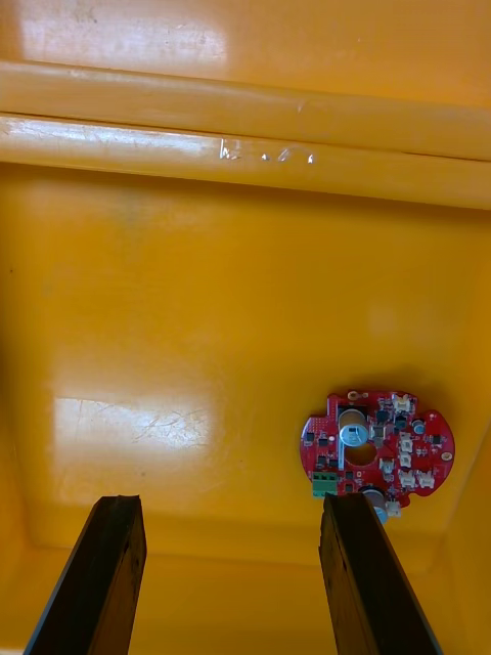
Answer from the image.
Q1. Is the breadth of the circuit board smaller than 6.1 inches? (Y/N)
A1. Y

Q2. Compute the depth of the circuit board in camera coordinates.
A2. It's 9.6 inches away.

